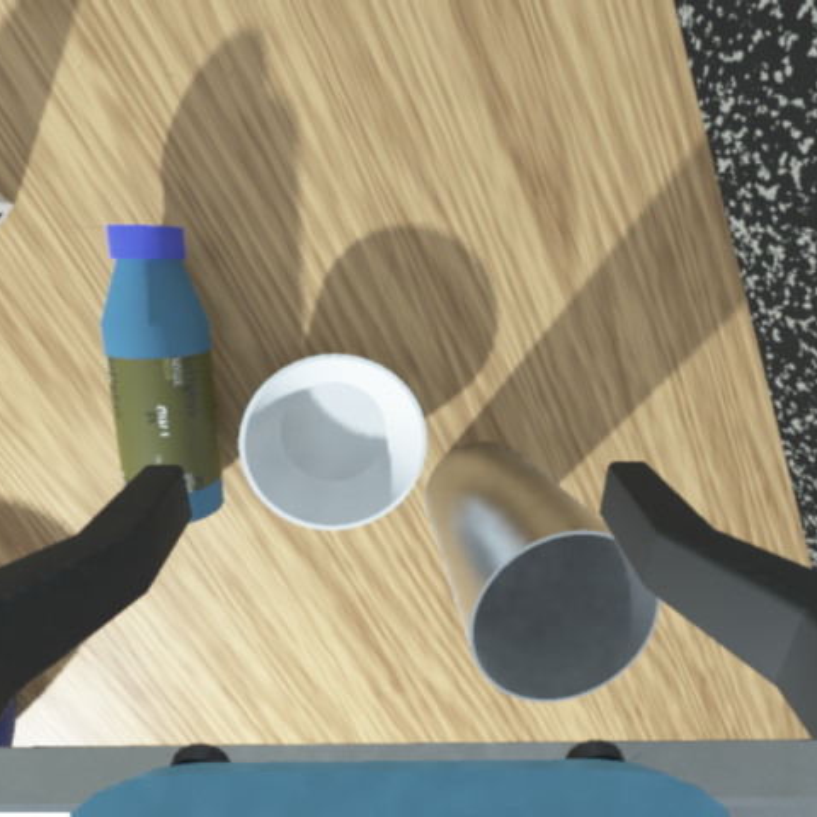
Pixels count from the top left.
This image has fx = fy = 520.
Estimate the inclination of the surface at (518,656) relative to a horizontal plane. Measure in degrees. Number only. 87
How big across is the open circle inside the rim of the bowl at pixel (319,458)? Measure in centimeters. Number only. 8.6
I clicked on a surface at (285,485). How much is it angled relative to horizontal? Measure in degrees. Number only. 53
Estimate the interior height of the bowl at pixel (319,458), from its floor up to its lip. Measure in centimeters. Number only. 2.1
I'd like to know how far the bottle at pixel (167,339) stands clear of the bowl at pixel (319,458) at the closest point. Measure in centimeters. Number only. 1.1
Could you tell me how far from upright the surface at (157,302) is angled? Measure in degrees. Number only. 62
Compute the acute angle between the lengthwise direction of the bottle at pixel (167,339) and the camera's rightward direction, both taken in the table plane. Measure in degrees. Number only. 89
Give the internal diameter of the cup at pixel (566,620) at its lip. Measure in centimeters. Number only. 7.4
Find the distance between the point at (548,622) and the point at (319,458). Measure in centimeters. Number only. 13.9
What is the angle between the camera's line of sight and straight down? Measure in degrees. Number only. 19
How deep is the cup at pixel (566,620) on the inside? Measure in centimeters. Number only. 10.8
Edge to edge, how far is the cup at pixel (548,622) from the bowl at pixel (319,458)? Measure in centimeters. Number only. 1.5
